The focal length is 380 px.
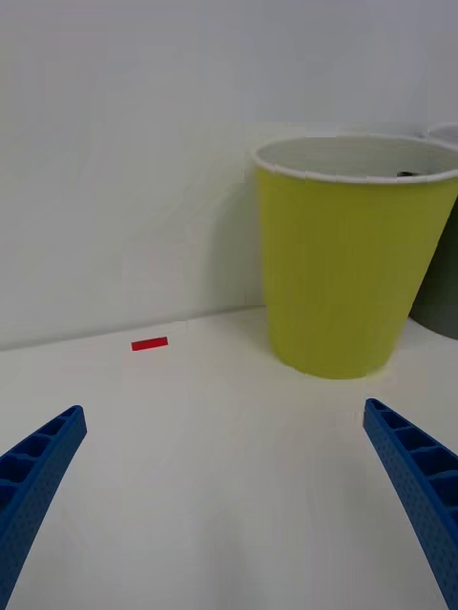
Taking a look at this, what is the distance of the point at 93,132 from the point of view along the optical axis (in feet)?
1.212

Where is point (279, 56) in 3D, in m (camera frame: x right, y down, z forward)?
(0.054, -0.263, 0.390)

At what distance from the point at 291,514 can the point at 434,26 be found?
0.526 m

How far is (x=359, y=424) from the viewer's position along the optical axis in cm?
36.9

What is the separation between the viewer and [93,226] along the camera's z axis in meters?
0.421

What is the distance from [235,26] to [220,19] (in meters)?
0.015

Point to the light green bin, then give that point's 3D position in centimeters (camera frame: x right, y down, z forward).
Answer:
[352,287], at (11.6, -1.8, 34.8)

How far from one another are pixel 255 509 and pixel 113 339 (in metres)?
0.284

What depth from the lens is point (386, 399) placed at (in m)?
0.395

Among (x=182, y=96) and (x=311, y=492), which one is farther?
(x=182, y=96)

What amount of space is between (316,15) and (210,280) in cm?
31.3

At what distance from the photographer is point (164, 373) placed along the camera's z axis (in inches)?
17.19

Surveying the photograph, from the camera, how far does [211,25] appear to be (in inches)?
14.07

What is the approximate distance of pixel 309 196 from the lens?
1.009 ft

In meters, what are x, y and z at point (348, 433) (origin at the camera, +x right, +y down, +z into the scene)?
(0.117, 0.122, 0.361)

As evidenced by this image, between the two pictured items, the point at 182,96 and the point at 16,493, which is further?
the point at 182,96

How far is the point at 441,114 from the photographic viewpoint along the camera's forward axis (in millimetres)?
471

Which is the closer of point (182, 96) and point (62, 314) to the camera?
point (182, 96)
